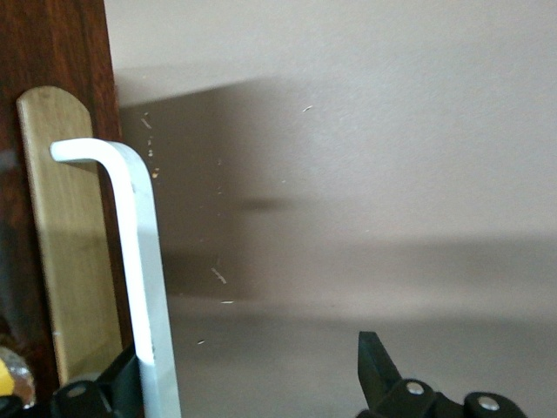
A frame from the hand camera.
(1) Up or down in the image to point at the handle at x=140, y=261? Tell me briefly.
Solution: In the picture, up.
(2) Looking at this photo, what's the depth of the handle at x=140, y=261? Tell me briefly.
Solution: Looks like 119 mm.
(3) left or right to line up w/ the handle at x=140, y=261? Tell me briefly.
Solution: Looks like left.
